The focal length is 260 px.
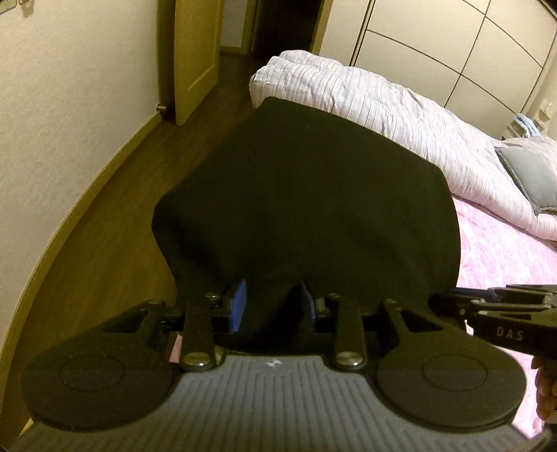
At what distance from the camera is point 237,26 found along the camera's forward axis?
2309 millimetres

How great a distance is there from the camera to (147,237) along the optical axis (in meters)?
1.031

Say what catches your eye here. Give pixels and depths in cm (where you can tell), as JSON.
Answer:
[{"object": "grey pillow", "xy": [529, 173]}, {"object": "open wooden door", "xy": [195, 52], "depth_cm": 131.5}, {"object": "rolled white striped quilt", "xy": [383, 101]}, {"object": "folded black garment", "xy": [313, 194], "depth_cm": 20.4}]

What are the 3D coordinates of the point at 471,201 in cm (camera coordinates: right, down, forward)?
(69.2, -8.7, 72.9)

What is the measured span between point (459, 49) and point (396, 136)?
153.9cm

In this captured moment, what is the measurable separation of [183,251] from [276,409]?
0.490ft

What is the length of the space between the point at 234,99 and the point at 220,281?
1.899m

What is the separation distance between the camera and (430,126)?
80.0 centimetres

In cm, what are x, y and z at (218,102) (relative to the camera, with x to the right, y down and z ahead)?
(-41.6, -91.2, 172.8)

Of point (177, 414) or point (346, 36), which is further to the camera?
point (346, 36)

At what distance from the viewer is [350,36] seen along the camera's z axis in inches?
59.33

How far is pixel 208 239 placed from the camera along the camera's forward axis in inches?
6.87

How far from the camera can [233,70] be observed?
84.10 inches

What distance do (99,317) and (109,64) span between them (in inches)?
42.94

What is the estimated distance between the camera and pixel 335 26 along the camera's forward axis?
146.9 centimetres

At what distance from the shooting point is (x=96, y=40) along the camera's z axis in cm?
66.2

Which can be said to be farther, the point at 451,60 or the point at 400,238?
the point at 451,60

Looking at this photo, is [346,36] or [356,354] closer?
[356,354]
